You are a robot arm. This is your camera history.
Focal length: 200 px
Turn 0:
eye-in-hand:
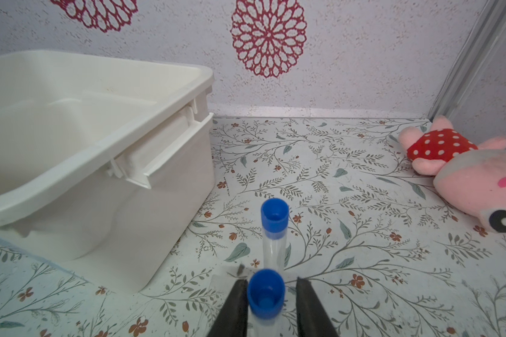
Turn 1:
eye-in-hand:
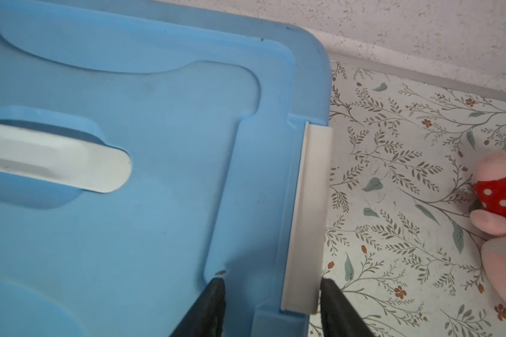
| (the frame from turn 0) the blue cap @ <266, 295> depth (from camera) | 0.081 meters. |
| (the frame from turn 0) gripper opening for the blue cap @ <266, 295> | 0.015 meters. |
